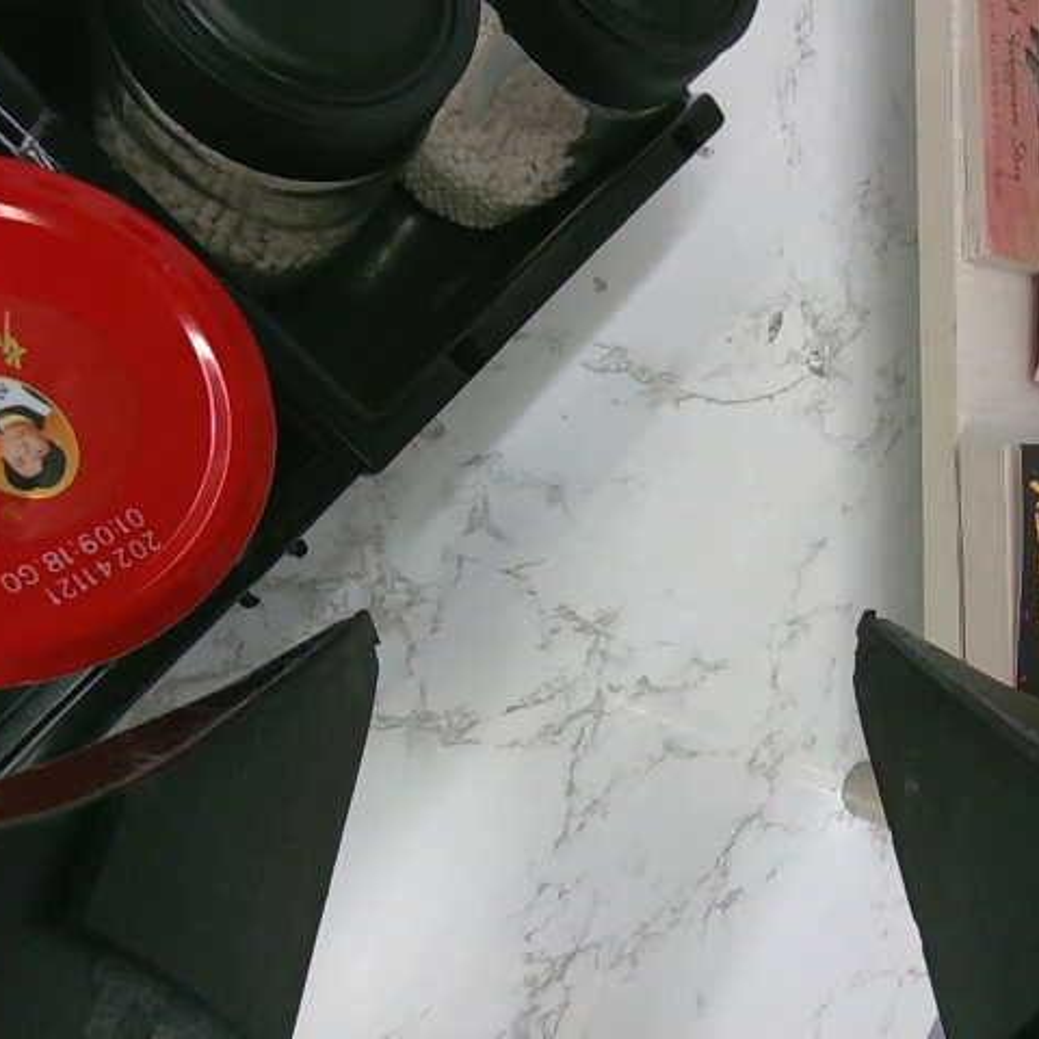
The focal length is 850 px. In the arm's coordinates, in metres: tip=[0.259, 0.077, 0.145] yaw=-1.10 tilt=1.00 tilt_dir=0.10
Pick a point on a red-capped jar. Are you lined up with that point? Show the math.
Red-capped jar: pixel (66, 412)
Going straight down, the gripper lands at: (400, 602)
Gap right in the picture ≈ -0.082 m
Gap up in the picture ≈ 0.033 m
Picture right, in the arm's axes = (cos(yaw), sin(yaw)) = (cos(-1.10), sin(-1.10)) = (0.454, -0.891)
Picture up, in the arm's axes = (-sin(yaw), cos(yaw)) = (0.891, 0.454)
Move = gap right · picture right + gap up · picture up = -0.082 · (0.454, -0.891) + 0.033 · (0.891, 0.454) = (-0.008, 0.088) m
Goal = tip + move = (0.259, 0.077) + (-0.008, 0.088) = (0.251, 0.165) m
Distance to move = √((-0.008)² + 0.088²) = 0.088 m
Lined up (within 0.02 m)? 0.088 ≥ 0.02, so no
